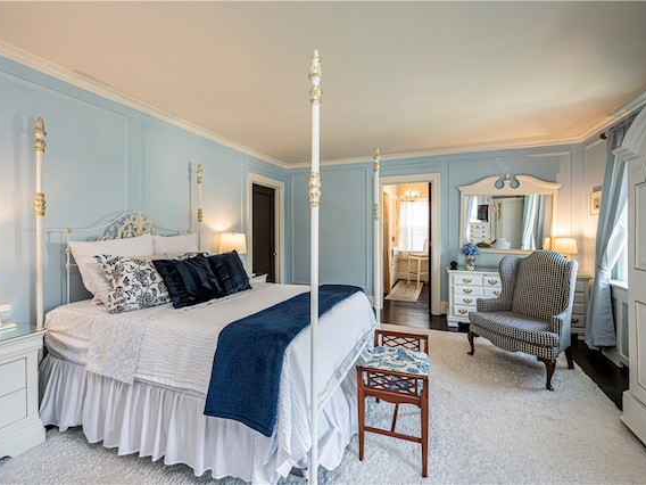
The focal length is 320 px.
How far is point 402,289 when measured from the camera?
7.07 metres

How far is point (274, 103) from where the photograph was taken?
9.93 feet

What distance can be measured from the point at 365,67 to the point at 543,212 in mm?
3514

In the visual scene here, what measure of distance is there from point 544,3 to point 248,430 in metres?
2.76

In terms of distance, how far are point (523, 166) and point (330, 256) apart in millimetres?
3181

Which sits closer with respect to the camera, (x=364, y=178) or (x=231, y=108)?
(x=231, y=108)

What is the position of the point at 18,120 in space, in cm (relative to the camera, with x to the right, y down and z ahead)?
(-216, -87, 218)

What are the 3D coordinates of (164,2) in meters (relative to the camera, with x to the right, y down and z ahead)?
(-0.87, -1.31, 1.71)

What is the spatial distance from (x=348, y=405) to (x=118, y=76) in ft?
9.95

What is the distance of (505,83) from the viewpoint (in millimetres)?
2710

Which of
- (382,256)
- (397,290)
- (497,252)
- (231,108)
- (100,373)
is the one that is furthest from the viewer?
(397,290)

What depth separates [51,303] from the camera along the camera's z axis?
92.0 inches

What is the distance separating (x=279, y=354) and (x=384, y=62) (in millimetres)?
2146

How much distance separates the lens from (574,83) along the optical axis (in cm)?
273

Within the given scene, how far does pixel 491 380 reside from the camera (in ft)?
9.10

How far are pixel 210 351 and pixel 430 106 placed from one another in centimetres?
298

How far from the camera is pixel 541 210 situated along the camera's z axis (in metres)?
4.45

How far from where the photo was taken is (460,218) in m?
4.83

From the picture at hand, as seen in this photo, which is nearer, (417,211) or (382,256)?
(382,256)

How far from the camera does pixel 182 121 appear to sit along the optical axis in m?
3.46

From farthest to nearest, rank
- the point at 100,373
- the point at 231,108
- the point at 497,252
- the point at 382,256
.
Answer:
the point at 382,256 → the point at 497,252 → the point at 231,108 → the point at 100,373

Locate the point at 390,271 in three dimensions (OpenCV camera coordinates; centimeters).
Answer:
(146, 63, 691)

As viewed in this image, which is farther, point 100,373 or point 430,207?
point 430,207
